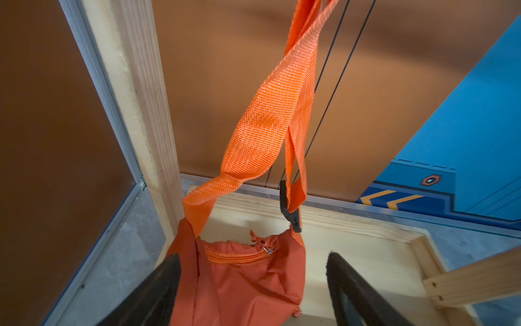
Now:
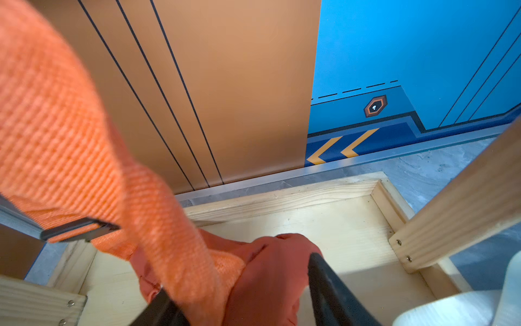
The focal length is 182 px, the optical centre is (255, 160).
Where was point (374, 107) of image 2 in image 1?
[429, 180]
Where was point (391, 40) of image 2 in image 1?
[466, 144]
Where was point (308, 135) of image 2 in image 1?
[374, 181]
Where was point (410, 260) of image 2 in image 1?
[441, 299]
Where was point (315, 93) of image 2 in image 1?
[398, 156]
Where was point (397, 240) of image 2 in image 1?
[433, 283]
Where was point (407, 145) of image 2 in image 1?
[437, 216]
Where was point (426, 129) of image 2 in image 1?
[454, 210]
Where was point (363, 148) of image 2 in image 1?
[403, 206]
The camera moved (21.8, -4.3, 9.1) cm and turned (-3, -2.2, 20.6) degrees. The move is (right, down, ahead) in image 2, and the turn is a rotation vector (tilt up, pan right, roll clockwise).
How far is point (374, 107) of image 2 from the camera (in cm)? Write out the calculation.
In image 1: (429, 180)
Lens distortion: small
Corrected for the turn = (429, 180) rotated by (3, 2.2, -20.6) degrees = (438, 105)
Disparity in x = 438 − 374 = 64 px
Pixels from centre = 438 − 255 = 183 px
Depth = (focal length × move right − pixels from centre × move ahead) / disparity = (182 × 21.8 − 183 × 9.1) / 64 = (3967.6 − 1665.3) / 64 = 2302.3 / 64 = 36.0 cm
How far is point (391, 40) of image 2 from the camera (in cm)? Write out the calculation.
In image 1: (466, 144)
Lens distortion: small, but non-square pixels can throw off triangulation
Estimated depth ≈ 27.9 cm
